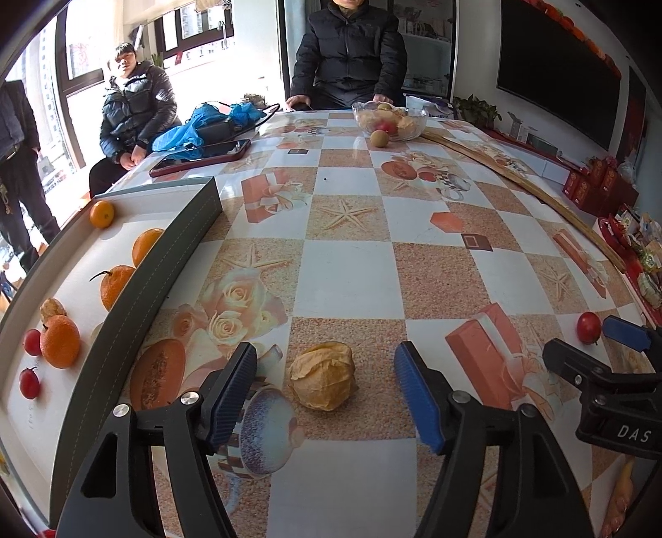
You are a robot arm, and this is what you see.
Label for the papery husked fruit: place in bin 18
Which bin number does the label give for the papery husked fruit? The label says the papery husked fruit goes in bin 18.
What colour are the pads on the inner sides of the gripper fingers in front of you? Dark blue
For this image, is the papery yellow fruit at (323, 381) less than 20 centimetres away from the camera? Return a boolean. True
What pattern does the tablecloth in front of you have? It has a checkered pattern of white and brown squares, decorated with pictures such as starfish and roses.
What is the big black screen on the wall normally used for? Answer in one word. Watching
